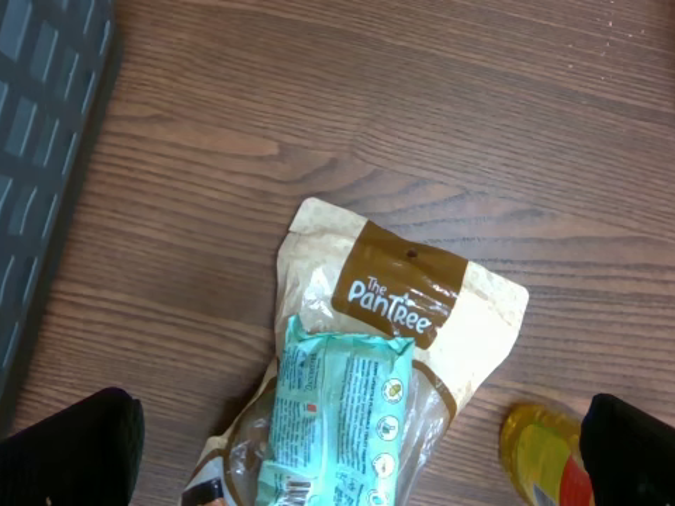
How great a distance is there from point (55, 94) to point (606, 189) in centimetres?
34.1

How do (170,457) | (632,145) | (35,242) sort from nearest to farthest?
(35,242), (170,457), (632,145)

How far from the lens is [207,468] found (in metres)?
0.269

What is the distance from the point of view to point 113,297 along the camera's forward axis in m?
0.301

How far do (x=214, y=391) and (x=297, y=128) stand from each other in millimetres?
182

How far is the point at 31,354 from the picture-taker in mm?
296

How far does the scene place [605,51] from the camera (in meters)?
0.320

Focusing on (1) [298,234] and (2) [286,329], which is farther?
(1) [298,234]

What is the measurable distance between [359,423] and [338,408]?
13mm

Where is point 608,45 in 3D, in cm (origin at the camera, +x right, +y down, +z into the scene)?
(19.6, -15.0, 32.1)

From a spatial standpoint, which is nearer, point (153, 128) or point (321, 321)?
point (321, 321)

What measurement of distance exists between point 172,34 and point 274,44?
7.0cm

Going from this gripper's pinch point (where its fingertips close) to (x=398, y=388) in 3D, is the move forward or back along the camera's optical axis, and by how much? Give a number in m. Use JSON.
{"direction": "forward", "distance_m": 0.144}

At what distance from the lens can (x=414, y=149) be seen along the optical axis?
31.3 cm

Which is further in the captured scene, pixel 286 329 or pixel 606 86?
pixel 606 86

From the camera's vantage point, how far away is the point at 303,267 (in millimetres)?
277

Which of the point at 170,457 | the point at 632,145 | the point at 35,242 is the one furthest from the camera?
the point at 632,145

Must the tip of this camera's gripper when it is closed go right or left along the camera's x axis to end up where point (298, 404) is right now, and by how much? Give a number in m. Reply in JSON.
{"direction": "left", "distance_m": 0.023}

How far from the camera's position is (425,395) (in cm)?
26.2

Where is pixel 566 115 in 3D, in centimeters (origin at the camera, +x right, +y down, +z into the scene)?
(16.2, -9.7, 31.6)

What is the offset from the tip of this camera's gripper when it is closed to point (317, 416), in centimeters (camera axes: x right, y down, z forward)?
(-1.3, 5.3, 14.8)

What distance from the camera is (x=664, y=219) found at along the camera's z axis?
0.313 m

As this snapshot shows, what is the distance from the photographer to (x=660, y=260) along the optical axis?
1.019 ft

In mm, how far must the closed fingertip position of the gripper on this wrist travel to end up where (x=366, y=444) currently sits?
155

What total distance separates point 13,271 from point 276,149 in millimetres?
164

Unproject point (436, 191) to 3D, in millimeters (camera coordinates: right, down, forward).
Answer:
(68, -42, 311)

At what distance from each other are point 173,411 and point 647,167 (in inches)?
14.36
